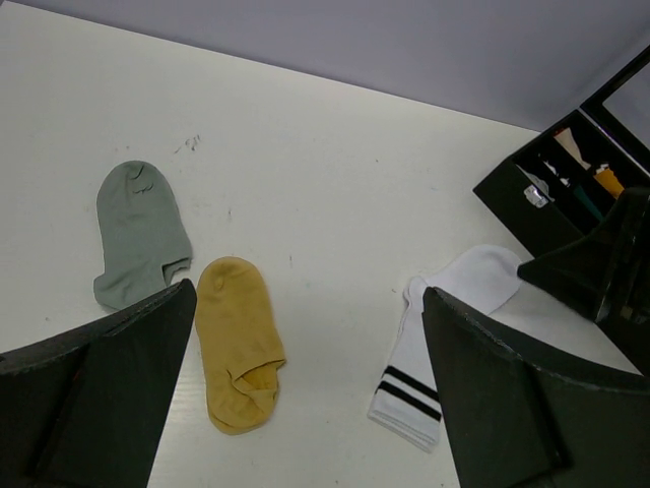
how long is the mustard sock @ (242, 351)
16.1 cm
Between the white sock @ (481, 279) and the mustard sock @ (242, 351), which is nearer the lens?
the mustard sock
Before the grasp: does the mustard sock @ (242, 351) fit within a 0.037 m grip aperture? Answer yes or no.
no
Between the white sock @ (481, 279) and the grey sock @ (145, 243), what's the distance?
40.5 cm
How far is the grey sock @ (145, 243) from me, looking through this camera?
39.3 cm
